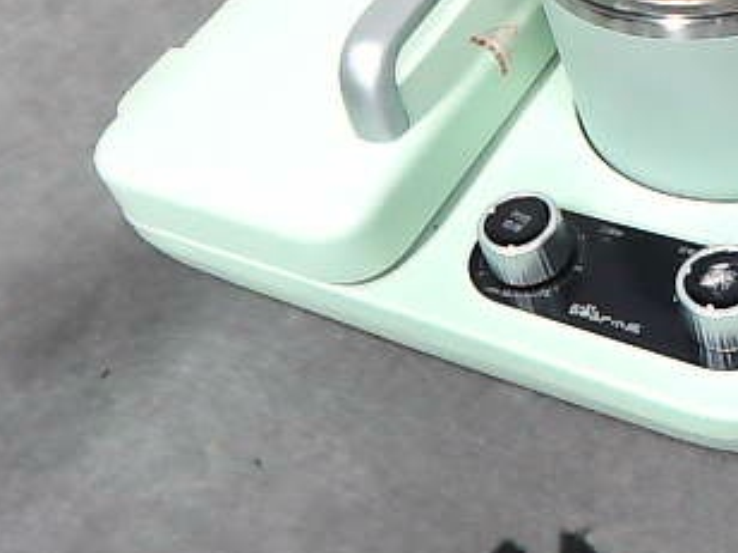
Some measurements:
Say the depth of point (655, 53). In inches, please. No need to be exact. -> 14
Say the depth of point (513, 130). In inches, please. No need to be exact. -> 18
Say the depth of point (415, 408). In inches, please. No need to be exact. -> 18
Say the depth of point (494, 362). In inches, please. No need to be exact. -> 16
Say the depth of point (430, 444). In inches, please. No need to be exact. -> 18
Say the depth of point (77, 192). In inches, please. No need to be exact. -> 26
